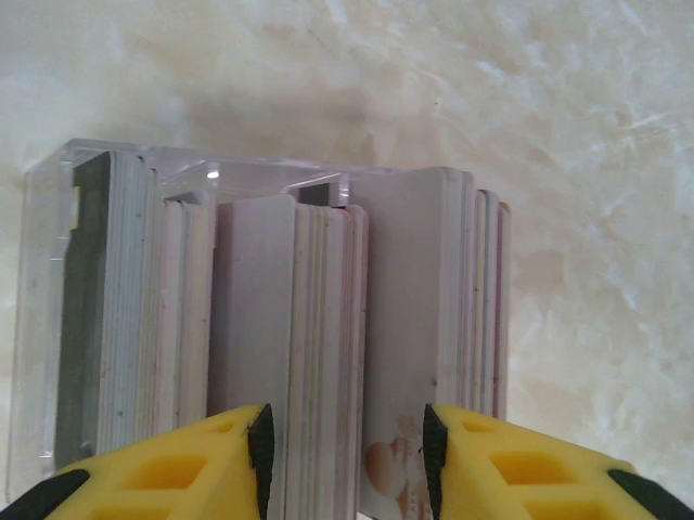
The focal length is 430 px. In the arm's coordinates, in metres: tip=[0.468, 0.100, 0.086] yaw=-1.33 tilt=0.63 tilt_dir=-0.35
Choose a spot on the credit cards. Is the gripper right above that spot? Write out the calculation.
Credit cards: at (326, 314)
Going straight down, the gripper lands at: (337, 416)
Gap right in the image ≈ -0.003 m
Gap up in the image ≈ 0.024 m
Image right, in the arm's axes = (cos(yaw), sin(yaw)) = (cos(-1.33), sin(-1.33)) = (0.238, -0.971)
Image up, in the arm's axes = (-sin(yaw), cos(yaw)) = (0.971, 0.238)
Move = gap right · image right + gap up · image up = -0.003 · (0.238, -0.971) + 0.024 · (0.971, 0.238) = (0.023, 0.009) m
New position = tip + move = (0.468, 0.100) + (0.023, 0.009) = (0.491, 0.109) m
Distance to move = √(0.023² + 0.009²) = 0.025 m
Lined up (within 0.02 m)? 0.025 ≥ 0.02, so no
